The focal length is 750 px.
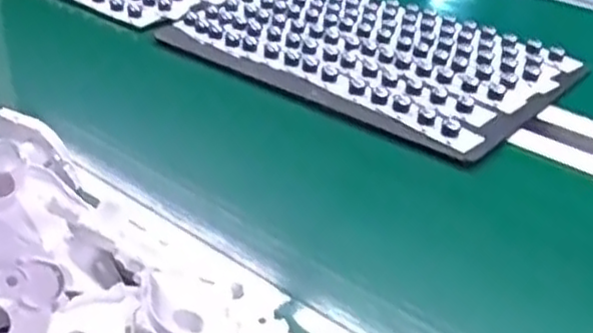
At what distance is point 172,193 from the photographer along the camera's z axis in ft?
3.694

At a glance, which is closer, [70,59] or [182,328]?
[182,328]

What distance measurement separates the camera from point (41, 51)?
116.3cm

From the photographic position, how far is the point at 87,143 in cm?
119.5

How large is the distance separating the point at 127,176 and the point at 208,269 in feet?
2.035

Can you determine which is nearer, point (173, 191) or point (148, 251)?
point (148, 251)

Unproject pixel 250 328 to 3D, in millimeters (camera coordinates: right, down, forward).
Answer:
(-33, 118, 540)

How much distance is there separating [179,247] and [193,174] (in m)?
0.498

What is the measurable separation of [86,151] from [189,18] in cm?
32.6

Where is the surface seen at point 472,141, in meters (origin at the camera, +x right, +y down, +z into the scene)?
(0.185, -0.026, 0.801)

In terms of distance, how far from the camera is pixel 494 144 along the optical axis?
0.807 meters

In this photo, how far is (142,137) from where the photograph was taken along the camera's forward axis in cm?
112.4

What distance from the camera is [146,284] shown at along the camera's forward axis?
51.4cm

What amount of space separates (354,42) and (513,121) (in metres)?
0.240

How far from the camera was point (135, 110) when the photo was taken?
1.113 meters

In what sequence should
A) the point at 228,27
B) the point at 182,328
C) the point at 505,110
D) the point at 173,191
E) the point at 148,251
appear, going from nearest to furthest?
the point at 182,328 < the point at 148,251 < the point at 505,110 < the point at 228,27 < the point at 173,191

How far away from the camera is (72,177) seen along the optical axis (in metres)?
0.680

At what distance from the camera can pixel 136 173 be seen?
114.2 cm

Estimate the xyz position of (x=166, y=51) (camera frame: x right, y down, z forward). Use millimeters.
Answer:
(-180, -160, 1033)

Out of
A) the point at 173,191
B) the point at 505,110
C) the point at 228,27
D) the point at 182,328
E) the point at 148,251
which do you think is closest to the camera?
the point at 182,328

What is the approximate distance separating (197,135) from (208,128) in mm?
38

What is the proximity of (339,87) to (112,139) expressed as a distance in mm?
444

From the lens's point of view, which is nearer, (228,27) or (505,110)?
(505,110)
